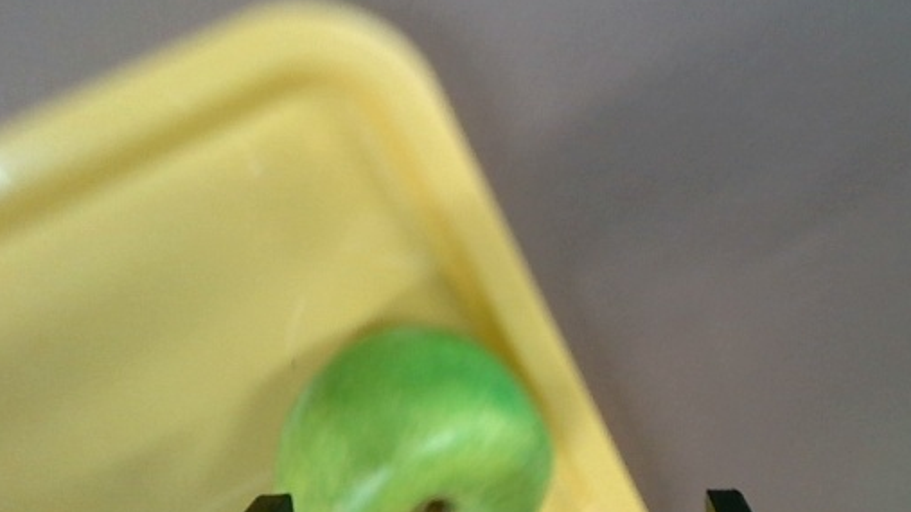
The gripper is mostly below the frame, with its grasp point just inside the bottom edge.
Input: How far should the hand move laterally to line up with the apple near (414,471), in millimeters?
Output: 23 millimeters to the left
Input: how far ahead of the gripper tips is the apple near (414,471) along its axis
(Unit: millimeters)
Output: 15 millimeters
